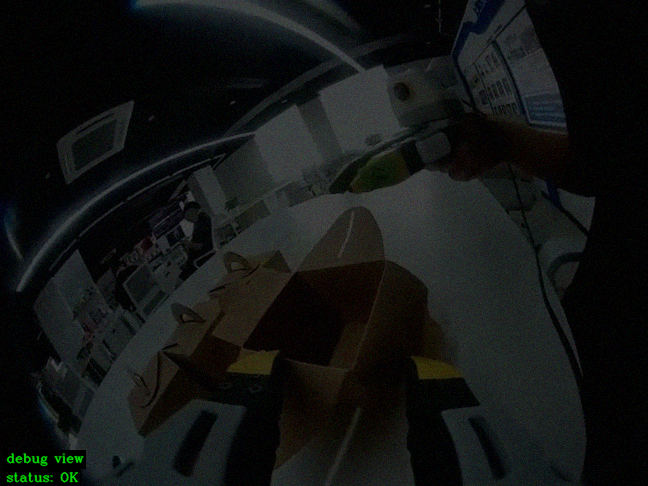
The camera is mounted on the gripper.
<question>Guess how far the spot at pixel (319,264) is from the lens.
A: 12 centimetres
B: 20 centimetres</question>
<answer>B</answer>
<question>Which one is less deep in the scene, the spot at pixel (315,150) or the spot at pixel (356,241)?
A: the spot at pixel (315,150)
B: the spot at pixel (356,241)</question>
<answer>B</answer>
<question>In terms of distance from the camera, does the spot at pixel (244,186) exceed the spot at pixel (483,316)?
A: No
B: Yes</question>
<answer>B</answer>
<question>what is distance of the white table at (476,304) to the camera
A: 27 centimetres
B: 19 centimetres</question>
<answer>B</answer>
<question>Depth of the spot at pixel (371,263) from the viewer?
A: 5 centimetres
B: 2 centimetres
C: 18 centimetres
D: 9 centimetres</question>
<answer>C</answer>
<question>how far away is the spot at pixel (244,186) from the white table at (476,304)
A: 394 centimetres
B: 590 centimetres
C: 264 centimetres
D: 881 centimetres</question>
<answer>B</answer>
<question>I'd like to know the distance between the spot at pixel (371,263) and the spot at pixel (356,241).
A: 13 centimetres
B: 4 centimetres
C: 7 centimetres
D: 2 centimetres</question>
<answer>B</answer>
